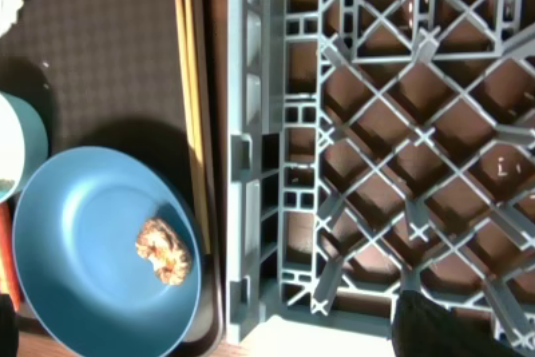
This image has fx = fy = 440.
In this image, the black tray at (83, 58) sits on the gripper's left.
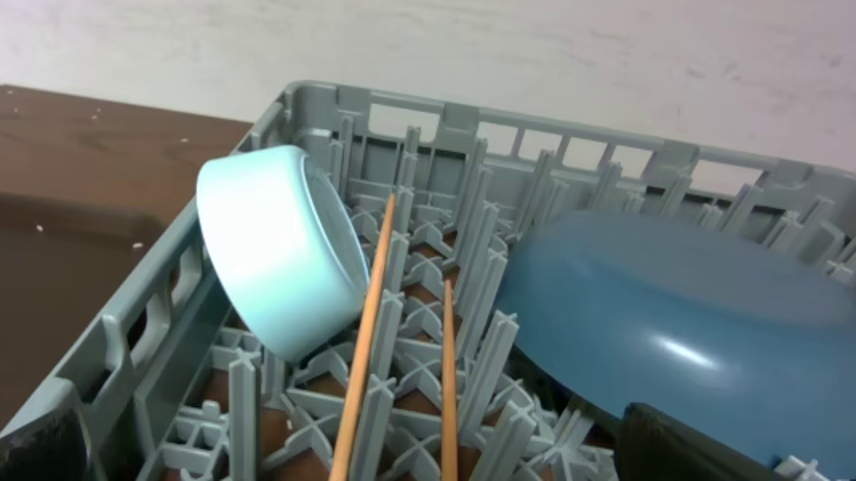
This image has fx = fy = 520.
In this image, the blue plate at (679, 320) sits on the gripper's right.
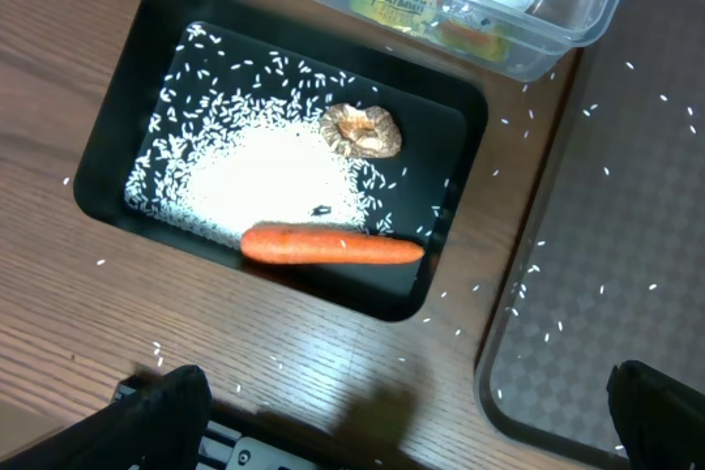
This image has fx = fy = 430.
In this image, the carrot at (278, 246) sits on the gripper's left.
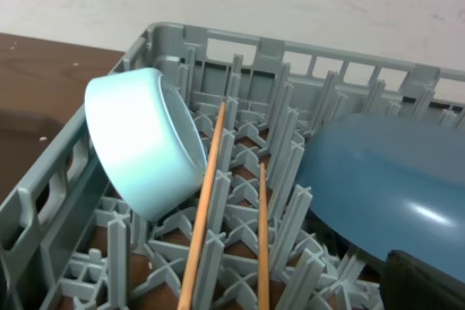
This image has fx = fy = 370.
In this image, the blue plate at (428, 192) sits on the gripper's right.
